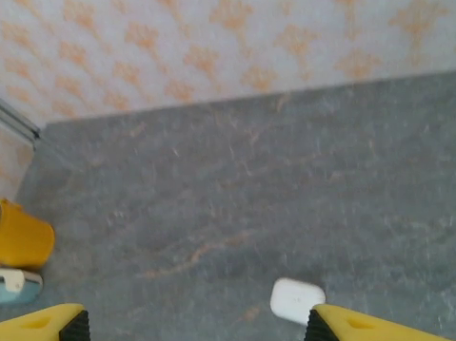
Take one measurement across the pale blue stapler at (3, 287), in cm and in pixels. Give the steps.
Physical size ~ 5.9 cm
Opposite edges: (3, 268), (3, 304)
Size in pixels = 304 - 268 = 36 px
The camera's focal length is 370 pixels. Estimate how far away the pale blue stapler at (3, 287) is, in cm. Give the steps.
Depth = focal length * physical size / size in pixels = 370 * 5.9 / 36 = 60.6 cm
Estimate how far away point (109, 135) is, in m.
0.733
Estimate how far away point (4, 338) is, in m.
0.071
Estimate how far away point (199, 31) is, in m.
0.523
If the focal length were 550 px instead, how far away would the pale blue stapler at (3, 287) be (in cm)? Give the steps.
Depth = focal length * physical size / size in pixels = 550 * 5.9 / 36 = 90.1 cm
